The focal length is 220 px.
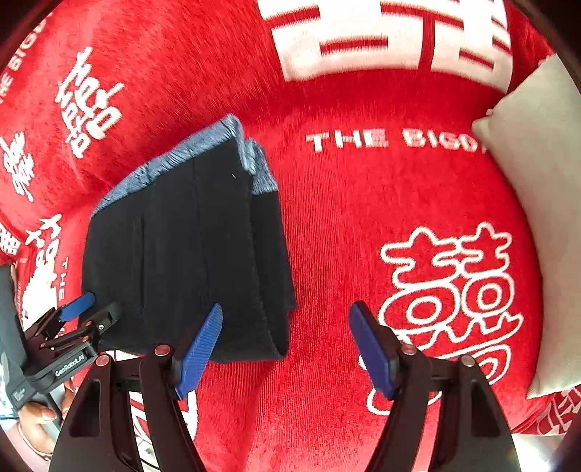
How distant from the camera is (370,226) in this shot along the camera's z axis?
194 millimetres

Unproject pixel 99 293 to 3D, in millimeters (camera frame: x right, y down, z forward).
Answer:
(-208, 52, 180)

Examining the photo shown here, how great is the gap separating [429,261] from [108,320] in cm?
29.6

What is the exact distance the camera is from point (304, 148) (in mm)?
236

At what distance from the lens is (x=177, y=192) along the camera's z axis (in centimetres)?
17.8

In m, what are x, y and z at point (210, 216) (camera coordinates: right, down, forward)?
(-0.058, -0.023, 0.162)

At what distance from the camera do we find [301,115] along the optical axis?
0.800 ft

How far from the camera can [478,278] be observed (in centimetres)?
15.3

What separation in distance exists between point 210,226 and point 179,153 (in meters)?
0.083

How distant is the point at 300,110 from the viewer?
24.0cm

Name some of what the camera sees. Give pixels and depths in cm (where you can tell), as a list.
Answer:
- pants [189,254]: 16.2 cm
- beige cushion [537,174]
- red plush cover [363,203]: 20.2 cm

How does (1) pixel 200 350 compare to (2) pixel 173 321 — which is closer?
(1) pixel 200 350

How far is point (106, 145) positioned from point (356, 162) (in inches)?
13.52

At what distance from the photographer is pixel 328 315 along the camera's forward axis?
0.587 feet

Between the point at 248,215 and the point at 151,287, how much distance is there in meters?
0.108

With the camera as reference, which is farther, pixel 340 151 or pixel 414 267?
pixel 340 151

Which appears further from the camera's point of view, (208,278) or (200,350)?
(208,278)

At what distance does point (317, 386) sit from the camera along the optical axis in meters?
0.165
